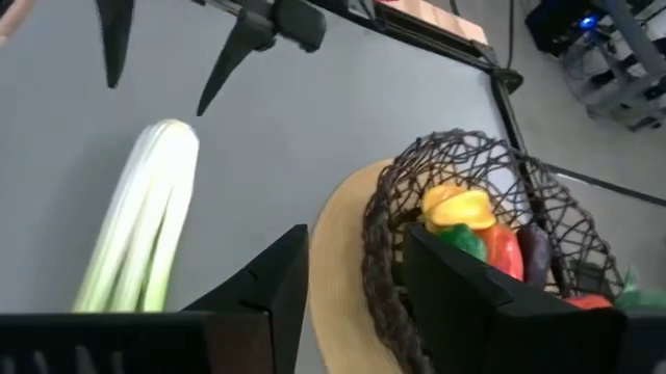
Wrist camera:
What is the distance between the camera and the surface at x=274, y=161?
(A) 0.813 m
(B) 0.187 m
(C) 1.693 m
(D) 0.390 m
(D) 0.390 m
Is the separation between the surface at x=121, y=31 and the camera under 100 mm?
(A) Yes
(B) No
(B) No
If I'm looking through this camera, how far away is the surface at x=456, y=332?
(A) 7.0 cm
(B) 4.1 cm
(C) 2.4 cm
(A) 7.0 cm
